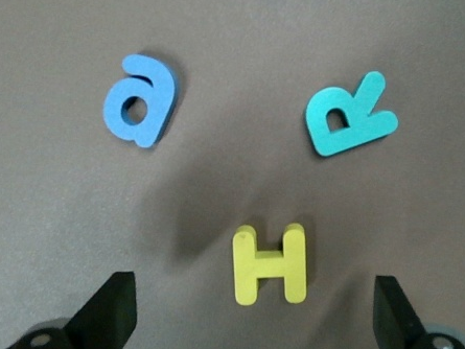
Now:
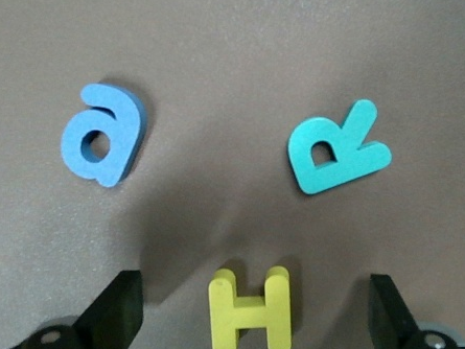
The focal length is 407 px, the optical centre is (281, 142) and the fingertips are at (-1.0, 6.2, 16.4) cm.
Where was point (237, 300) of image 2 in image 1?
[258, 253]
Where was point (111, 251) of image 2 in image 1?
[144, 208]
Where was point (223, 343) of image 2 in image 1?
[245, 291]
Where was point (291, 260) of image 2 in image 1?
[306, 217]
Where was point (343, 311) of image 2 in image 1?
[352, 266]
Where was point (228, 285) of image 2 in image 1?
[250, 238]
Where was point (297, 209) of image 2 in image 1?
[313, 170]
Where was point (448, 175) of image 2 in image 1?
[448, 141]
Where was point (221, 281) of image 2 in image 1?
[243, 234]
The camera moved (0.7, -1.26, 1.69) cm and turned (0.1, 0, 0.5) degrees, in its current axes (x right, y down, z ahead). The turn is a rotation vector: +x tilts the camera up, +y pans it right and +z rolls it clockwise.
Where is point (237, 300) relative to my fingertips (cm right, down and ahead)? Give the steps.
Same point in image 1: (258, 253)
Lens distortion: small
With the camera's turn undone = (258, 253) rotated by (-0.1, 0, -0.5) degrees = (259, 254)
Shift in y = 254 - 300 = -46 px
Pixels from centre = 254 - 142 = 112 px
Depth = (focal length * move down - pixels from centre * move ahead) / shift = (407 * (-1.26) - 112 * 1.69) / (-46) = (-512.82 - 189.28) / (-46) = -702.1 / (-46) = 15.3 cm
Right of the camera = (x - centre x) * depth / focal length = (237 - 281) * 15.3 / 407 = -1.7 cm
Down from the camera = (y - centre y) * depth / focal length = (300 - 142) * 15.3 / 407 = 5.9 cm
Offset = (right, down, depth) - fingertips = (-1.7, 5.9, 15.3) - (-1.0, 6.2, 16.4) = (-0.7, -0.3, -1.1) cm
If I closed now, would that point be between the fingertips? yes
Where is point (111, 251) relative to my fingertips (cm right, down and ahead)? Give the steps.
Same point in image 1: (144, 208)
Lens distortion: small
With the camera's turn undone = (144, 208) rotated by (-0.1, 0, -0.5) degrees = (145, 210)
Shift in y = 210 - 251 = -41 px
Pixels from centre = 210 - 142 = 68 px
Depth = (focal length * move down - pixels from centre * move ahead) / shift = (407 * (-1.26) - 68 * 1.69) / (-41) = (-512.82 - 114.92) / (-41) = -627.74 / (-41) = 15.3 cm
Right of the camera = (x - centre x) * depth / focal length = (111 - 281) * 15.3 / 407 = -6.4 cm
Down from the camera = (y - centre y) * depth / focal length = (251 - 142) * 15.3 / 407 = 4.1 cm
Offset = (right, down, depth) - fingertips = (-6.4, 4.1, 15.3) - (-1.0, 6.2, 16.4) = (-5.4, -2.1, -1.1) cm
If I closed now, would that point be between the fingertips? no
